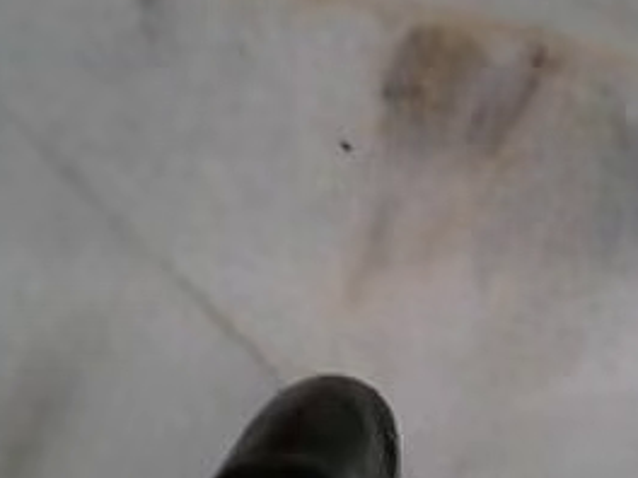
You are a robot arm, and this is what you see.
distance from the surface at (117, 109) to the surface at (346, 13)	16 cm
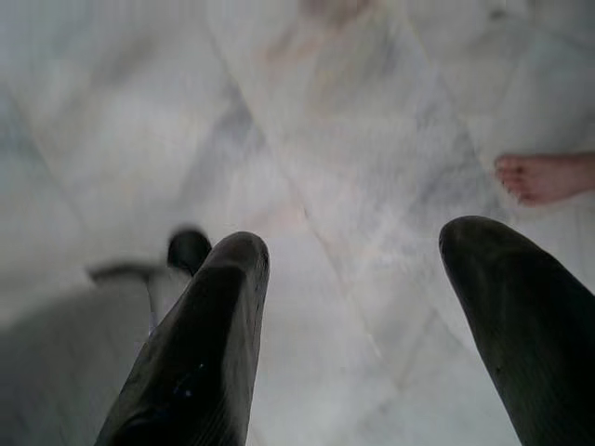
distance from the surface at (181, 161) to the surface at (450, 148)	46 cm
